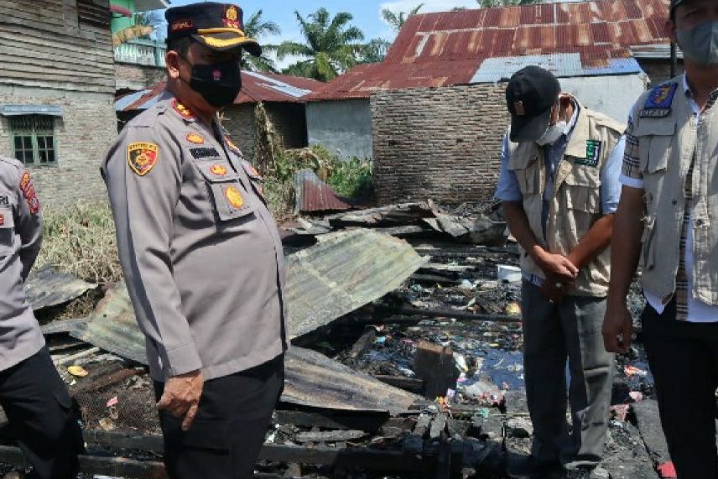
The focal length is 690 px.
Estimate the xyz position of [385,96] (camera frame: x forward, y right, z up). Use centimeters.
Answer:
(1490, 56, 311)

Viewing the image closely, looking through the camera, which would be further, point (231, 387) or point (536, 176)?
point (536, 176)

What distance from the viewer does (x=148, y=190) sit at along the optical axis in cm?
202

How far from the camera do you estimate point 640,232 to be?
8.61 feet

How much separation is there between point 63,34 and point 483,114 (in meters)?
9.60

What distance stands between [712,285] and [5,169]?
277cm

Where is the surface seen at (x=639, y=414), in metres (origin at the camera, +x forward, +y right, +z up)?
(4.27, 1.69, -1.06)

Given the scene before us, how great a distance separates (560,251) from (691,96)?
3.15 feet

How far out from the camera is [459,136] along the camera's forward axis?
1454cm

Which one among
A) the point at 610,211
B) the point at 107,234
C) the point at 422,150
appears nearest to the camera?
the point at 610,211

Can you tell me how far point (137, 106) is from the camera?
19300mm

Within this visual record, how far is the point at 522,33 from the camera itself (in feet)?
62.7

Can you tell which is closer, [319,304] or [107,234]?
[319,304]

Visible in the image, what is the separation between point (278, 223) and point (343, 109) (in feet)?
32.1

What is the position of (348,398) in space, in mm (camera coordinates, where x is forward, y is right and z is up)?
(4496, -71, -1032)

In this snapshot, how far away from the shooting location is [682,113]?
7.83ft

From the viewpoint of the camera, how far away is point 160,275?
2014mm

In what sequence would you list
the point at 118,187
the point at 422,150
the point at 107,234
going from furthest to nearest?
the point at 422,150 > the point at 107,234 > the point at 118,187

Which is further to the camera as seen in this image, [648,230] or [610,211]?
[610,211]

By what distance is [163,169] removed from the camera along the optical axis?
2.05m

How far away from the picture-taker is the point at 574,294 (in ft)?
10.2

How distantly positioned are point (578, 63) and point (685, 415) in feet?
47.6

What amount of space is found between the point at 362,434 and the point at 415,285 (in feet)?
15.1
